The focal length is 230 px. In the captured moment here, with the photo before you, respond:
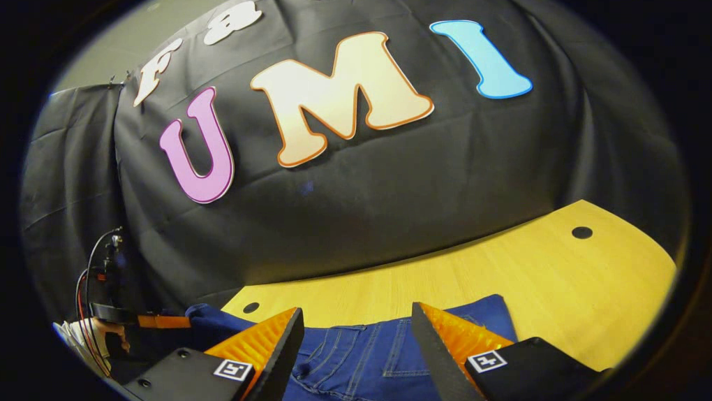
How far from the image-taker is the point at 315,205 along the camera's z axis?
1.675ft

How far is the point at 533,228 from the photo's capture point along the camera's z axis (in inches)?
16.22

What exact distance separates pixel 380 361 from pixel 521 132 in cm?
58.4

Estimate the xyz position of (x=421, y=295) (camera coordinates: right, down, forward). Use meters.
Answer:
(0.126, 0.205, 0.378)

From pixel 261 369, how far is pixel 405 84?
536 millimetres

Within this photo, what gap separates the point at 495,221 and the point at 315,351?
50.6 cm

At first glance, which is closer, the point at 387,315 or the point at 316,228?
the point at 387,315

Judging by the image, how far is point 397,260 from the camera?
0.54 metres

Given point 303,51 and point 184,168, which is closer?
point 303,51

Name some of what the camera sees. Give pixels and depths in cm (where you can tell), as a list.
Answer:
- table (569,271)
- jeans (360,368): 21.0 cm

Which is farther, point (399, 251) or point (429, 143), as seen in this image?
point (399, 251)

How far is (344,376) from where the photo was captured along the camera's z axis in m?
0.20

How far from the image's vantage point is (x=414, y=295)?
388 millimetres

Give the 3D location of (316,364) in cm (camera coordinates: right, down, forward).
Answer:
(-5.8, 27.3, 24.1)

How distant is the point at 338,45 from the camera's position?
41.7cm

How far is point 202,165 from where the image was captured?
506mm

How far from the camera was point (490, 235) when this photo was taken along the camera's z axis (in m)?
0.48

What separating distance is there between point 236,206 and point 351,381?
0.53 metres
